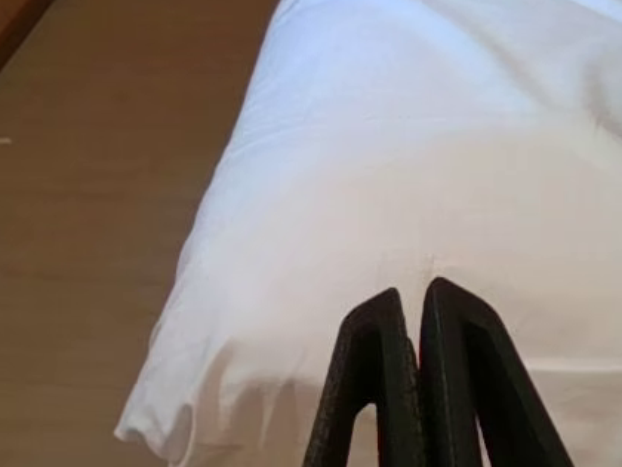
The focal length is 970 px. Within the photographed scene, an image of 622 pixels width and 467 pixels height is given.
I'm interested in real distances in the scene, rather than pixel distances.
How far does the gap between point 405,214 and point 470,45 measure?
153 mm

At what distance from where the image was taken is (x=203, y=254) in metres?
0.483

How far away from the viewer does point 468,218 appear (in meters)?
0.456

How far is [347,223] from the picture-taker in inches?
18.22

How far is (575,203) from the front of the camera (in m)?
0.455

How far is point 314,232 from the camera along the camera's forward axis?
464 mm

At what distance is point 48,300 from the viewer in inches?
50.23

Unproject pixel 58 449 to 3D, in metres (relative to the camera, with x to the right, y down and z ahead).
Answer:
(-0.286, 0.245, 1.071)

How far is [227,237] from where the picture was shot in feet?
1.579

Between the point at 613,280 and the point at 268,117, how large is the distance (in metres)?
0.227

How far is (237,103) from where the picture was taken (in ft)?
5.399

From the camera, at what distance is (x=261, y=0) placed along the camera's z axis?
1934 mm

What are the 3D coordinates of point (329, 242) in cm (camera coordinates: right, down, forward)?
(0.9, 0.5, 45.7)

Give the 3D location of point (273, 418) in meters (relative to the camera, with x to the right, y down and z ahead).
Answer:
(-0.017, 0.085, 0.433)

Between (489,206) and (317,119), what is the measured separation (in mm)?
124
